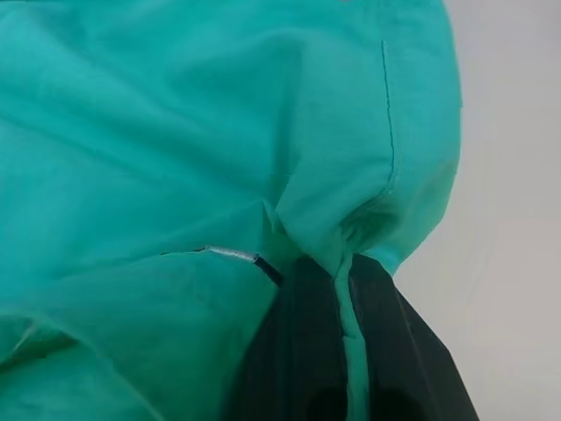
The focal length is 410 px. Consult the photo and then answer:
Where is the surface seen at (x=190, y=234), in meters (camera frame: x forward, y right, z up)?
(0.099, -0.021, -0.006)

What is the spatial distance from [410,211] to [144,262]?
0.186 feet

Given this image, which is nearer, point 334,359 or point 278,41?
point 334,359

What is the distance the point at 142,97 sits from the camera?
0.116m

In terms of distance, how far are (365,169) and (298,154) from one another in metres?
0.017

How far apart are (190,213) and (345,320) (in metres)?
0.052

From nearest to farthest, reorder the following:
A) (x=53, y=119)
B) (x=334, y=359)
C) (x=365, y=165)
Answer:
(x=334, y=359) < (x=365, y=165) < (x=53, y=119)

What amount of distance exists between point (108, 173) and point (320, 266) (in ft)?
0.214

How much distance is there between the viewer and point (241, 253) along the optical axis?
0.090 metres

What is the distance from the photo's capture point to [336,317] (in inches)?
2.67

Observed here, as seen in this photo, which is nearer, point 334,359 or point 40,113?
point 334,359

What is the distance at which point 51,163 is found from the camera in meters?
0.111

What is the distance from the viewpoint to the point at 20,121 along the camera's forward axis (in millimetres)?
118

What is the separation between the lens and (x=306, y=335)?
0.064m

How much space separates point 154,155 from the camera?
0.364 ft

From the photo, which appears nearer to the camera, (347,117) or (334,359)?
(334,359)

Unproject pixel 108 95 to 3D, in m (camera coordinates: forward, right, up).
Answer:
(0.117, -0.048, 0.032)

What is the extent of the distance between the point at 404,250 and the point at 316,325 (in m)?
0.035

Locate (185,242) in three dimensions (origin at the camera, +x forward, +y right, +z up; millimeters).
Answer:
(98, -22, -8)

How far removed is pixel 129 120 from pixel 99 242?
0.035 m

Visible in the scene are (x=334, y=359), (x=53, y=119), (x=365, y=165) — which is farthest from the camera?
(x=53, y=119)

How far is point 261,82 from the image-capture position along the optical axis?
10.8 centimetres

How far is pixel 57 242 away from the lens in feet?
0.336
